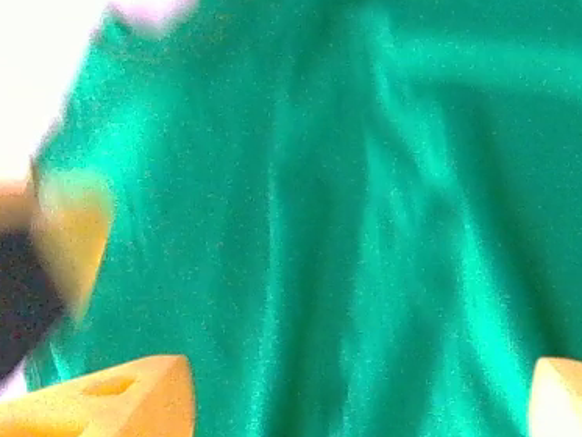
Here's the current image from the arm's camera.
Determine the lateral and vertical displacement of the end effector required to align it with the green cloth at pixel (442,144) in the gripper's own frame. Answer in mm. 32mm right; 28mm down.
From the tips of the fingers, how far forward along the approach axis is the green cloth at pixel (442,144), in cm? 15.1cm.
